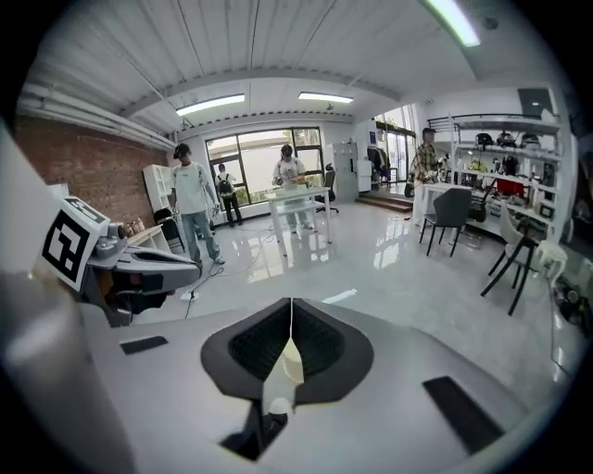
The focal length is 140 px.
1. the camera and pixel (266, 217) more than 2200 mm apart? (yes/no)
yes
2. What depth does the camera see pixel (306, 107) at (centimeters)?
I'd estimate 302.8 cm.
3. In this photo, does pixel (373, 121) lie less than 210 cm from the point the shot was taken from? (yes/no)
no
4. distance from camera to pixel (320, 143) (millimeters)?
Maybe 4075 mm.
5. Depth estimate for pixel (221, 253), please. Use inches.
Approximately 87.0 in.
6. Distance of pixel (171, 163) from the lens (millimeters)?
2854 mm from the camera.
